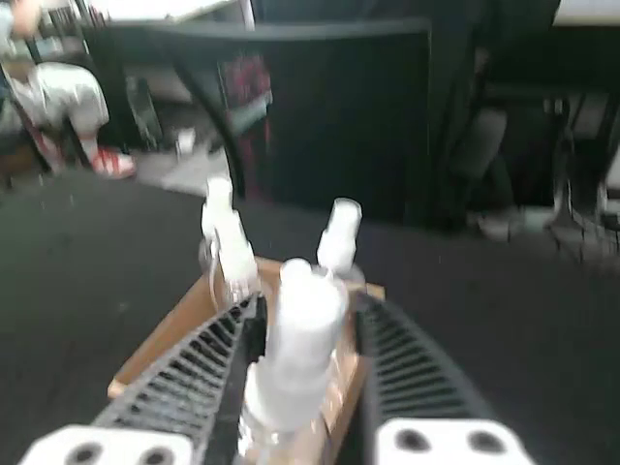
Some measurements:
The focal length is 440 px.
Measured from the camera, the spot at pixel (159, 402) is 9 cm away.
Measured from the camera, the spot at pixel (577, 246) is 139 cm away.
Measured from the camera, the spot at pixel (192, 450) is 8 cm away.
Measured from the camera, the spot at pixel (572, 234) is 144 cm away.
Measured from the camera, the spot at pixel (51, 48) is 182 cm away.
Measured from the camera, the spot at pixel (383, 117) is 65 cm away.
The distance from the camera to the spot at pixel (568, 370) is 32 cm.
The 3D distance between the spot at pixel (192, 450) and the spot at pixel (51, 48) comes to 217 cm.
